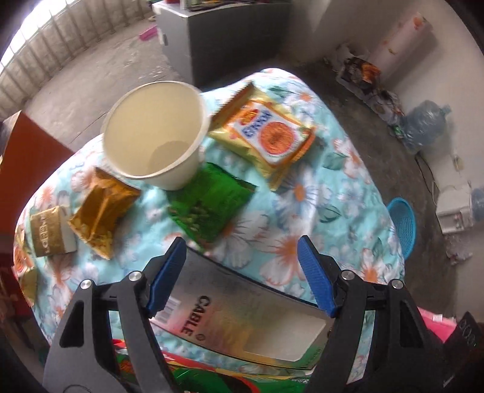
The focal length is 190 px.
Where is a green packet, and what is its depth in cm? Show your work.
Position in the image: (209, 202)
Edge pixels: (181, 228), (228, 173)
Size in the image = √((228 - 181)² + (228 - 173)²) = 72 px
Real size ≈ 7.0 cm
Distance = focal length × real size / size in the image = 190 × 7.0 / 72 = 18.5 cm
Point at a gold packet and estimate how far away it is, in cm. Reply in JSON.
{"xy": [102, 212], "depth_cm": 14.3}
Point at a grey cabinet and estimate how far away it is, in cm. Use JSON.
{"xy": [217, 39], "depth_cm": 57.2}
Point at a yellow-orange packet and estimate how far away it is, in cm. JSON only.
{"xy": [266, 132], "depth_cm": 19.2}
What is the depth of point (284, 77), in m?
0.259
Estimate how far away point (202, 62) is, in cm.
65.4
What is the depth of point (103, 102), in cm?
71.9
